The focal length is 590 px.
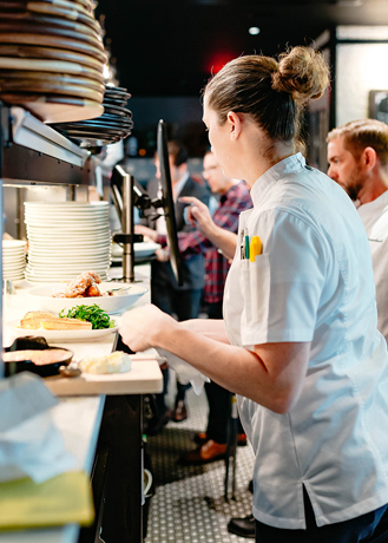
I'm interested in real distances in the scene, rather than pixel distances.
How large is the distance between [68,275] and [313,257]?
1.26 m

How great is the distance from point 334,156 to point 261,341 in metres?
1.38

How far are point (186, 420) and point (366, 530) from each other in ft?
9.45

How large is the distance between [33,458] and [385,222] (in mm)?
1650

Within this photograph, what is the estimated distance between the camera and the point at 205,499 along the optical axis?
295 cm

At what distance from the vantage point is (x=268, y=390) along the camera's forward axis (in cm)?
107

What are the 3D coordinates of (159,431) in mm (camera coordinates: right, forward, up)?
(-212, 3707, -984)

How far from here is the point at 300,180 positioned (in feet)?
3.83

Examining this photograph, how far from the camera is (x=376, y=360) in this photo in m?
1.25

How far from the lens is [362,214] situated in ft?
7.11

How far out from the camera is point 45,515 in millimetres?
625

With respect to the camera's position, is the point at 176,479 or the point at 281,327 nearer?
the point at 281,327

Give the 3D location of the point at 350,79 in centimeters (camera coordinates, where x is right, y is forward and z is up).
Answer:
(154, 563, 188)

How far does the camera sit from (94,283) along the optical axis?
174 cm

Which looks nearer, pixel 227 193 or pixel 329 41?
pixel 227 193

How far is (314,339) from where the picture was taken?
45.7 inches

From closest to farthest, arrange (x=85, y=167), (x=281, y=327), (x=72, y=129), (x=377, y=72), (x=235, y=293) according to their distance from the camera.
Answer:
1. (x=281, y=327)
2. (x=235, y=293)
3. (x=72, y=129)
4. (x=85, y=167)
5. (x=377, y=72)

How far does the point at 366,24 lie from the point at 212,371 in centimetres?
546

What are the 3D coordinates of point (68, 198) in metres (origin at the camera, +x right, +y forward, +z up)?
(-0.57, 2.66, 0.33)

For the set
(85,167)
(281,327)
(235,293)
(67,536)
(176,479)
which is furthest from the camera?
(176,479)

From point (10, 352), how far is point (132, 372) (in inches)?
9.4

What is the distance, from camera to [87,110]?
105 cm

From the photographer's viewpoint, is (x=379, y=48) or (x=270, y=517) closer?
(x=270, y=517)
